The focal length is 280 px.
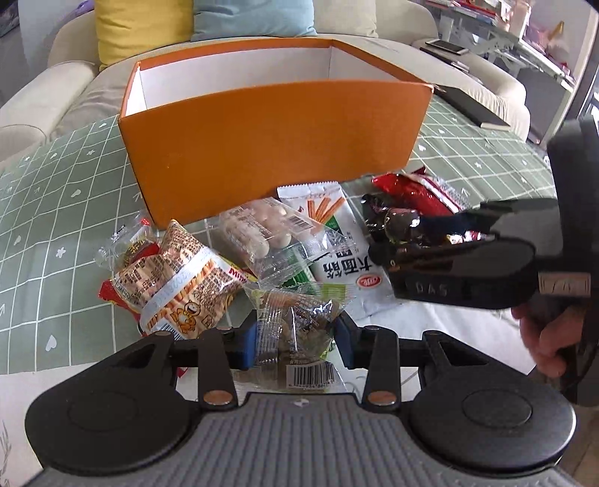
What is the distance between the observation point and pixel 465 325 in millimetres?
199

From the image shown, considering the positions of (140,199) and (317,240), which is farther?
(140,199)

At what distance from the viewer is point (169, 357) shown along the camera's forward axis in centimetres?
7.9

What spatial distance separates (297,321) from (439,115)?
0.524 metres

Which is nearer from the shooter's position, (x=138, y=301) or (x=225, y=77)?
(x=138, y=301)

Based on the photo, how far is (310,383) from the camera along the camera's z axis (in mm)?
120

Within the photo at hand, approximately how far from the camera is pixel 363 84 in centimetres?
19.9

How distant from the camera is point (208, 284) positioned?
0.540 ft

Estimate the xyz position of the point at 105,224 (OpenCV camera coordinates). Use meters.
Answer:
(-0.198, -0.026, 0.233)

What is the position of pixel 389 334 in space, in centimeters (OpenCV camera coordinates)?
(3.2, 3.1, 9.6)

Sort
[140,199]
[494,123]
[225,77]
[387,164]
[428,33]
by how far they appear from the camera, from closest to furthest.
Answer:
[140,199], [387,164], [225,77], [494,123], [428,33]

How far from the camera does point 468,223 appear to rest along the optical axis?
190mm

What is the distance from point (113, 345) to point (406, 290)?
0.207 m

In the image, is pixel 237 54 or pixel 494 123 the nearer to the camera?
pixel 237 54

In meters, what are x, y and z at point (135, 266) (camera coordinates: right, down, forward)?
(-0.107, 0.011, 0.158)

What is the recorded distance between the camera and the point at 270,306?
0.133 metres

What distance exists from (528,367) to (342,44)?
1.508 ft

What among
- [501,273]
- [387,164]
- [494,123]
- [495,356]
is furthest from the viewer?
[494,123]

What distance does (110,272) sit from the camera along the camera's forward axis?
8.00 inches

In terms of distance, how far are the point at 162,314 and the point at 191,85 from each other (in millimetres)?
316

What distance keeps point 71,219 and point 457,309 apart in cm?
39.9

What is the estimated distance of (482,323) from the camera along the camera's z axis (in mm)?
200

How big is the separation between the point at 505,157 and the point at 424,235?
37.0cm
